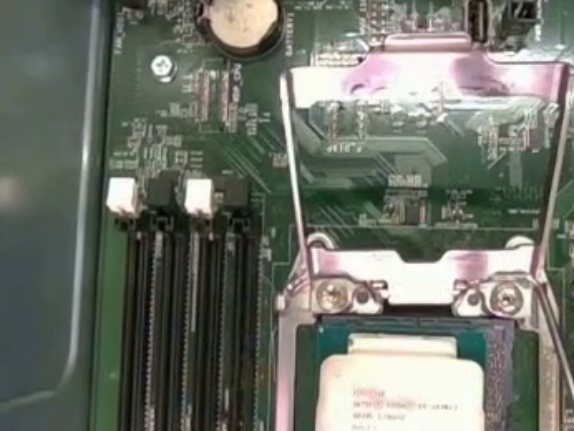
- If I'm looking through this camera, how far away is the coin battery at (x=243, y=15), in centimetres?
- 18.9 centimetres
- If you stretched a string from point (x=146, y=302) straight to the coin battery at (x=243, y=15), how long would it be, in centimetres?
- 8.5 centimetres
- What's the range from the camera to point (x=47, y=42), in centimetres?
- 17.1 centimetres
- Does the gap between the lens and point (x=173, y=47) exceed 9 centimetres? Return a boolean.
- true
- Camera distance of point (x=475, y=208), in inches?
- 7.0 inches
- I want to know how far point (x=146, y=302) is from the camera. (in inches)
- 7.3 inches
